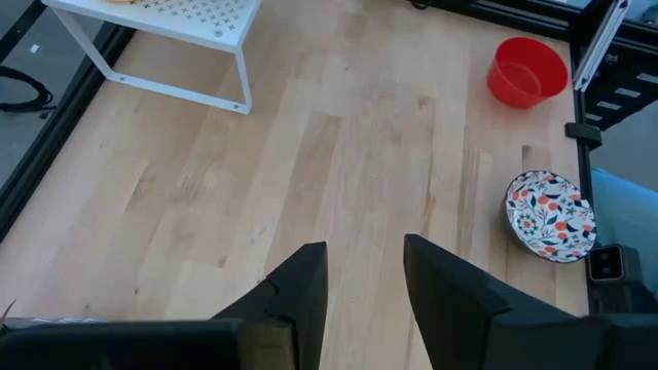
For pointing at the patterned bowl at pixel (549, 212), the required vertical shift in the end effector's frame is down.
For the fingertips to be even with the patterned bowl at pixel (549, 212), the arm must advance 31.8 centimeters.
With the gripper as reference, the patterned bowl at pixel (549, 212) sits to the right.
